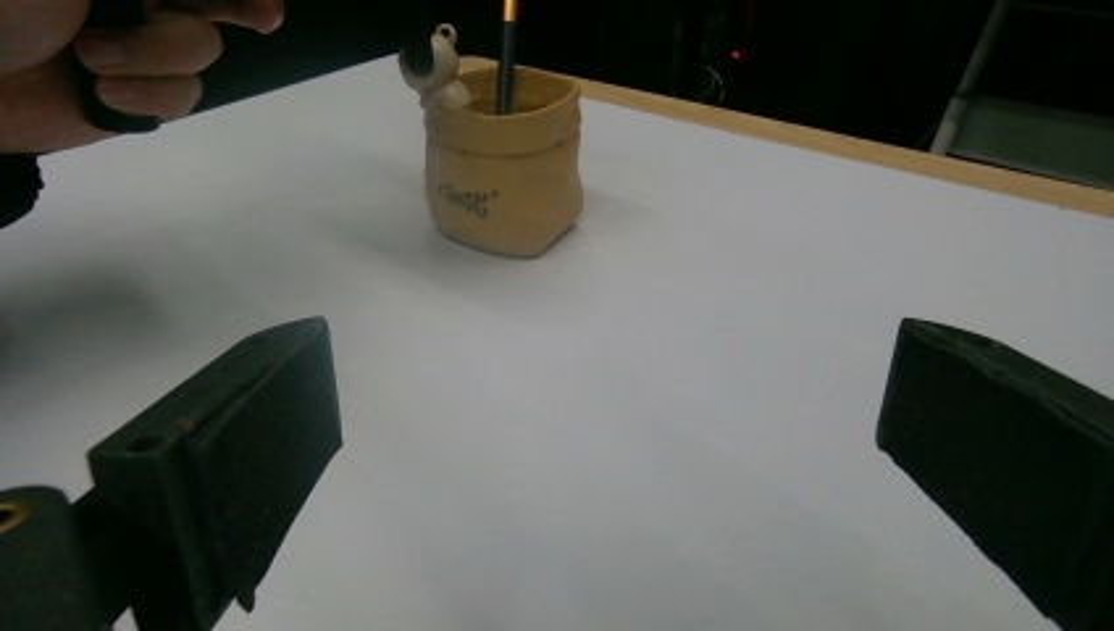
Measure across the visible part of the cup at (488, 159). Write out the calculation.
Actual size ≈ 7.5 cm
Edges: (427, 161), (577, 157)
Apparent size = √((577 − 427)² + (161 − 157)²) = 150 px
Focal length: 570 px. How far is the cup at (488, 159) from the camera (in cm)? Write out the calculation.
Depth = focal length × actual size ÷ apparent size = 570 × 7.5 ÷ 150 = 28.5 cm
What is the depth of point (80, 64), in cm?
21.1
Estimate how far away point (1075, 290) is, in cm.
26.5
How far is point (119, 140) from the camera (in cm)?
44.8
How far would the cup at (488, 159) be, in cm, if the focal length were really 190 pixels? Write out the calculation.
Depth = focal length × actual size ÷ apparent size = 190 × 7.5 ÷ 150 = 9.5 cm
